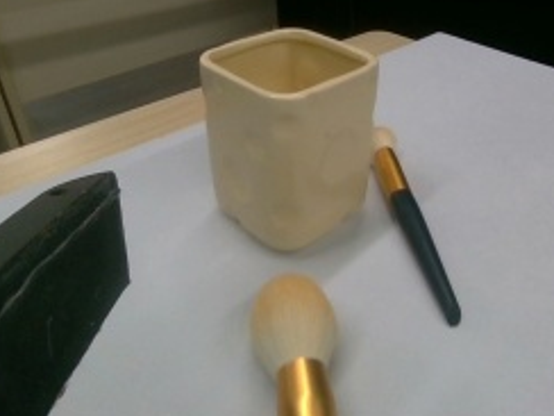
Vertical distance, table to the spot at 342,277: 0 millimetres.
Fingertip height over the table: 146 millimetres.
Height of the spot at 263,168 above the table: 64 millimetres.
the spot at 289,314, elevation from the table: 37 millimetres.
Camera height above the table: 214 millimetres.
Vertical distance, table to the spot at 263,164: 66 millimetres.
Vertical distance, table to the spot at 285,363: 27 millimetres.
